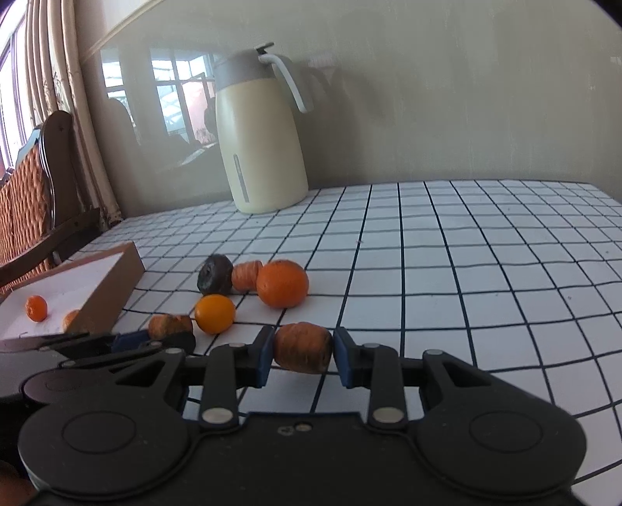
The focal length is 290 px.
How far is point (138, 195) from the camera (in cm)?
70.3
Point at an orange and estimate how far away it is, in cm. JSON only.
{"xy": [214, 311], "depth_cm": 21.5}
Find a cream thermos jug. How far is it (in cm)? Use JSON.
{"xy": [257, 136], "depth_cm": 40.7}
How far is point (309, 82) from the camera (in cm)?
46.0
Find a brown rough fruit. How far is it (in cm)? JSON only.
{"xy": [303, 346], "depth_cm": 12.2}
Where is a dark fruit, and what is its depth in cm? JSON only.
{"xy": [214, 274], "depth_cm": 25.8}
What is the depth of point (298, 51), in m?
0.433
